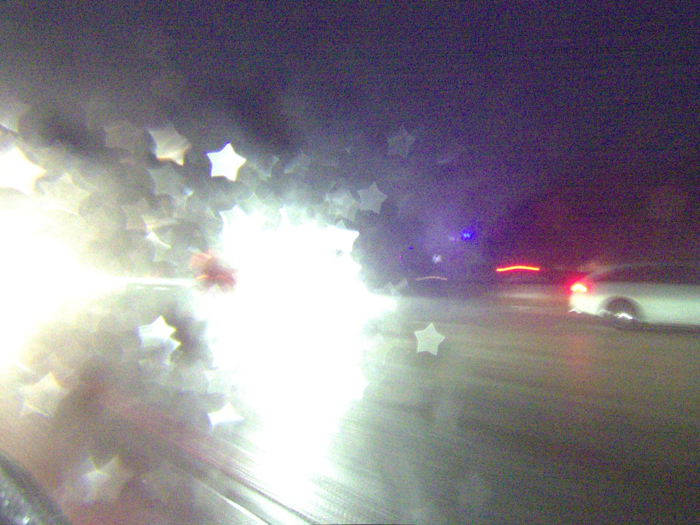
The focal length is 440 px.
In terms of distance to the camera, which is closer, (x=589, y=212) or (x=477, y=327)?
(x=477, y=327)

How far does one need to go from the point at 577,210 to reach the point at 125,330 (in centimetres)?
5115

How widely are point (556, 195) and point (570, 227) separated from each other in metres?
9.65

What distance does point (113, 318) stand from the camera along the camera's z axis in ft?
46.2

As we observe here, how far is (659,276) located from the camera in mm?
9016

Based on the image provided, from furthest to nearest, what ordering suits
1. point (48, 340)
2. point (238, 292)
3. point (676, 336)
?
point (238, 292) > point (48, 340) > point (676, 336)

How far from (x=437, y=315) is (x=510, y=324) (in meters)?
2.59

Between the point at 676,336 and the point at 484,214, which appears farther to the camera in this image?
the point at 484,214

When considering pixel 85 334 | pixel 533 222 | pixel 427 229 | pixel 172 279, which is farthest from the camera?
pixel 427 229

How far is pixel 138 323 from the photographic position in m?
12.6

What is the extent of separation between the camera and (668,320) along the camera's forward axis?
869 cm

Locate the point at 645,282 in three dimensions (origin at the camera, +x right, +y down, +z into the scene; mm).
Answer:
(6362, 427, 9112)

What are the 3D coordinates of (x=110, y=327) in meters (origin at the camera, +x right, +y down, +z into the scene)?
(-6.34, 1.67, 11.85)

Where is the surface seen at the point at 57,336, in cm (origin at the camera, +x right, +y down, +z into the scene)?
(-670, 164, 1032)

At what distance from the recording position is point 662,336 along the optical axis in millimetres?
8397

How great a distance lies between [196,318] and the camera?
13273 millimetres

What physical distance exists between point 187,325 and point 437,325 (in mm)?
6628

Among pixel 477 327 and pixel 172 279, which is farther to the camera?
pixel 172 279

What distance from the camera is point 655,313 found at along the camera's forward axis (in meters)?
8.79

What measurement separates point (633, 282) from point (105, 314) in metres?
15.8

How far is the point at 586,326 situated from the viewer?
381 inches

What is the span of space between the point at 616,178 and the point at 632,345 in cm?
5479

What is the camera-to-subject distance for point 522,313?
423 inches
